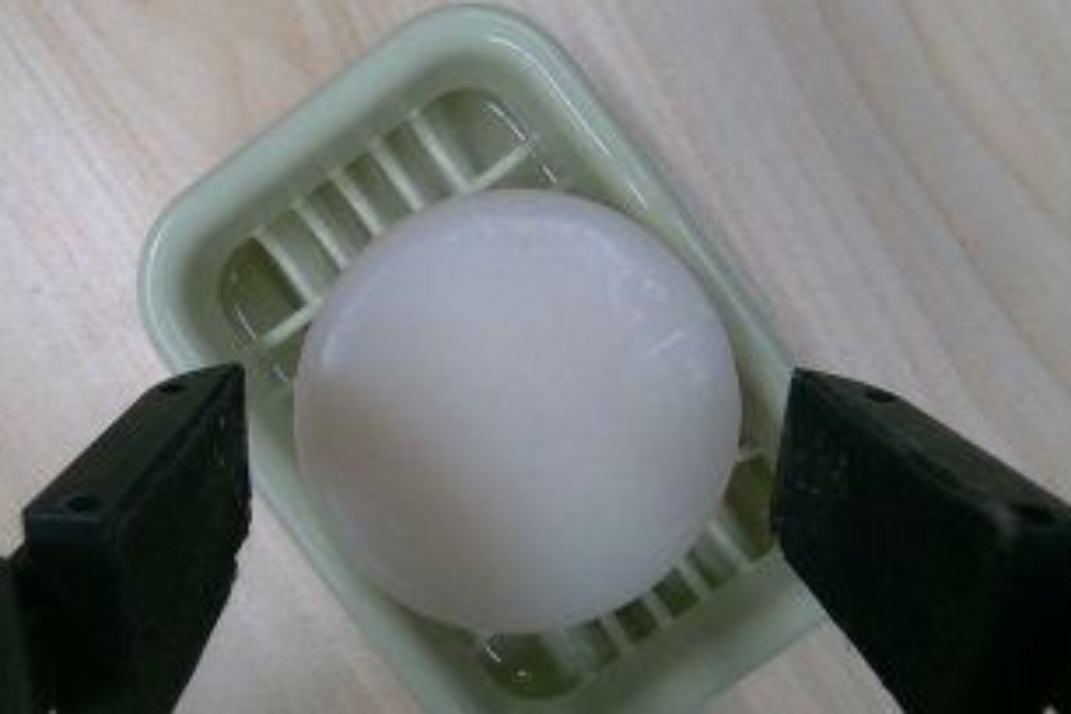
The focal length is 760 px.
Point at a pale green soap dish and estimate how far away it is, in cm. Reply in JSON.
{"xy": [460, 113], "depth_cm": 14.7}
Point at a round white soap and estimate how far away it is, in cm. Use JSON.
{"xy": [516, 400], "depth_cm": 10.4}
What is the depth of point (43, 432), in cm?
16.4
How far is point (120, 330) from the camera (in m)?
0.162
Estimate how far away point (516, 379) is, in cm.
10.4
